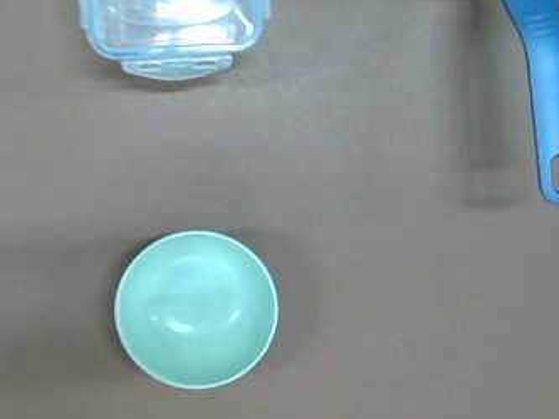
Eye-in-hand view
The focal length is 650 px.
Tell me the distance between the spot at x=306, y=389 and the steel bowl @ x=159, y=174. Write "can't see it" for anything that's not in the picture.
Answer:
can't see it
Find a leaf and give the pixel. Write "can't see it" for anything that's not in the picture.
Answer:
can't see it
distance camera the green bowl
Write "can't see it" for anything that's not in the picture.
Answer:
About 57.5 cm.
